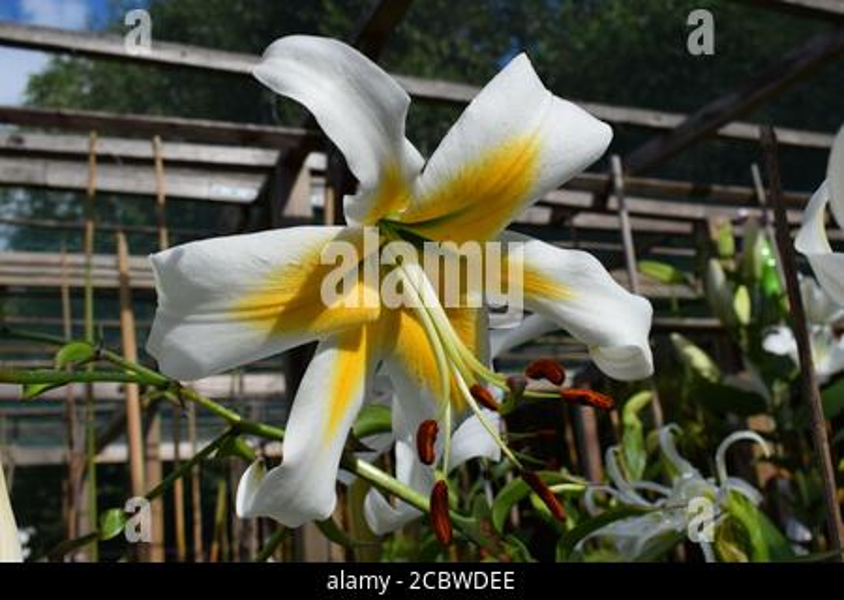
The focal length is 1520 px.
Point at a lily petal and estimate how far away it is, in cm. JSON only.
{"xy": [246, 299], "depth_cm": 61.0}
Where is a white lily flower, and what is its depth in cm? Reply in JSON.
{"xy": [407, 209], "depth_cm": 70.2}
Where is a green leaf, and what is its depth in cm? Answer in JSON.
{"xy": [591, 527], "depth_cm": 79.0}
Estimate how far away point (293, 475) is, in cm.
59.9
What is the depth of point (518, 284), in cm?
70.3
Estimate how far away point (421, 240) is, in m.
0.722
